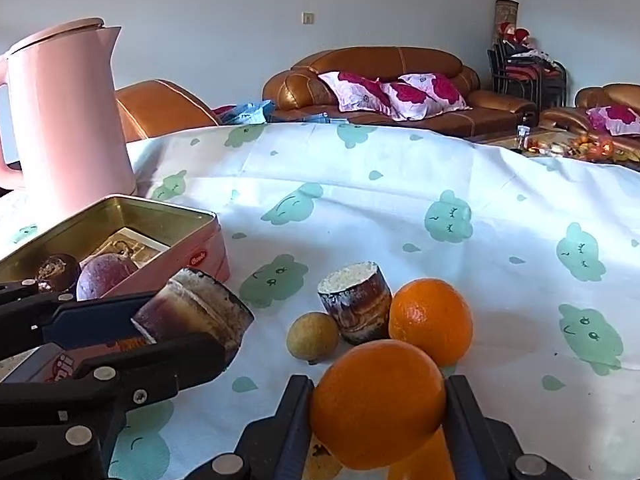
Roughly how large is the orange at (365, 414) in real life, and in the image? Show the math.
True size ≈ 3.7 cm
Edges: (328, 448), (429, 357)
Size in the image = sqrt((429 - 328)^2 + (448 - 357)^2) = 136 px
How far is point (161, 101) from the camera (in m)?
1.191
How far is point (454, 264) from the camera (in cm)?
30.0
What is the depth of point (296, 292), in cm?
27.2
